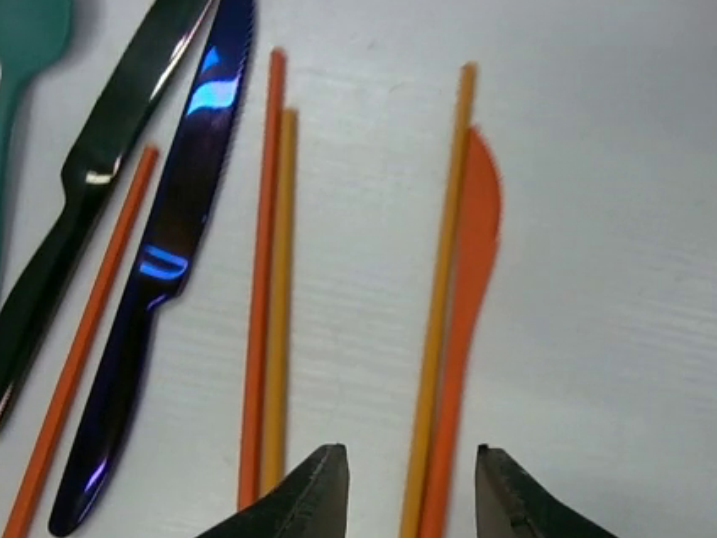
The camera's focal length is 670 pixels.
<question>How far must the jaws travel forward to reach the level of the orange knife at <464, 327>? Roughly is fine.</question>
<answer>78 millimetres</answer>
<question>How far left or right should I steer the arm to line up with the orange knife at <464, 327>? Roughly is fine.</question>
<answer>right: 18 millimetres</answer>
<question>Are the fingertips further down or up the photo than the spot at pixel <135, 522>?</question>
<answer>up</answer>
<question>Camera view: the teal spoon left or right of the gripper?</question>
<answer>left</answer>
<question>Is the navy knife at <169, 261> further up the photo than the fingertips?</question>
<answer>yes</answer>
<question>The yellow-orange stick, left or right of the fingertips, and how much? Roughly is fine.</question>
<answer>right: 9 millimetres</answer>
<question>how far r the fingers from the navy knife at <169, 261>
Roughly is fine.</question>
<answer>130 millimetres</answer>
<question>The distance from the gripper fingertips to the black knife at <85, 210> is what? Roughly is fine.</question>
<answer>159 millimetres</answer>
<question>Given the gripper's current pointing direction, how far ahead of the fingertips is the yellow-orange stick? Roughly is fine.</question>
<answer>83 millimetres</answer>
